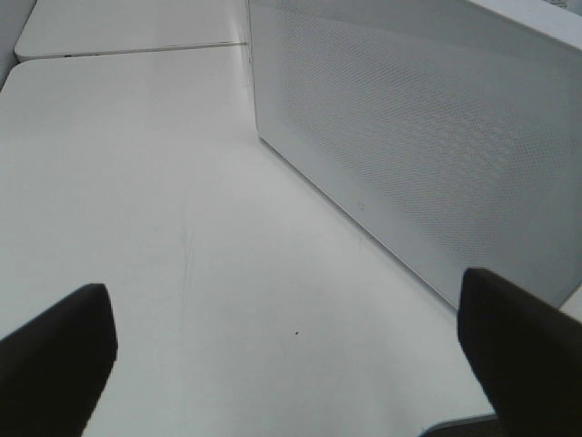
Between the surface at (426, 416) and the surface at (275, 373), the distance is 12 centimeters.
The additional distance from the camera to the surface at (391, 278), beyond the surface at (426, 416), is 8 centimeters.
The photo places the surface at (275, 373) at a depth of 36 centimeters.
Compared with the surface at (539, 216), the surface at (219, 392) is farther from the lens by 7 centimeters.
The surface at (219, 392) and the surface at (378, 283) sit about 17 centimeters from each other.
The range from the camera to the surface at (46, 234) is 46 centimeters.
